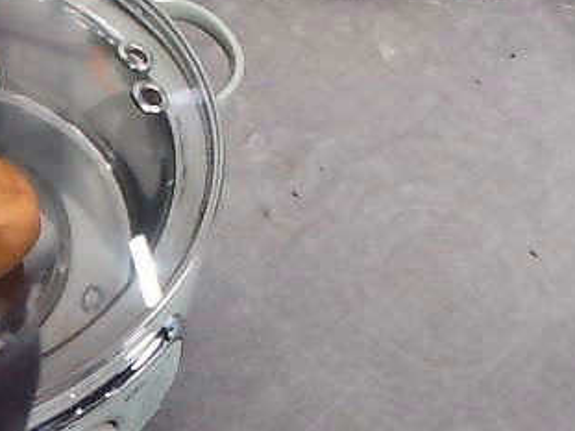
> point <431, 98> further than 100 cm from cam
no
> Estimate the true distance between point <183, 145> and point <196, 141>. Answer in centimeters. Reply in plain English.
approx 0.6 cm
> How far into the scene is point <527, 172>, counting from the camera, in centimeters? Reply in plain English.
Maybe 59.9 cm.
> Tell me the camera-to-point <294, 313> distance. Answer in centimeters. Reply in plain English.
I'd estimate 48.8 cm.
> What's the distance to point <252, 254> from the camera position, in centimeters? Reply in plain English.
About 50.2 cm from the camera.
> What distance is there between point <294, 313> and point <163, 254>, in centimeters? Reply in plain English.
About 16.7 cm apart.
